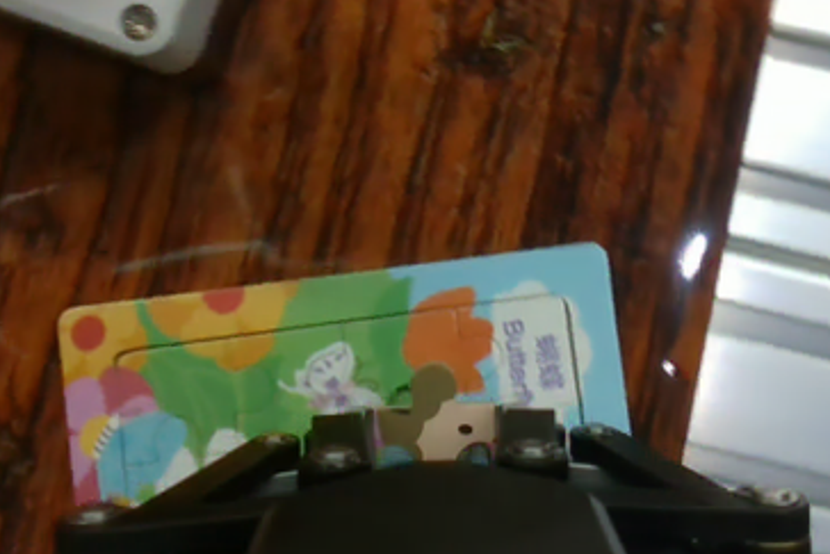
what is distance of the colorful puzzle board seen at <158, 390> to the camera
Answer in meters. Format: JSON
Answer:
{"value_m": 0.275}
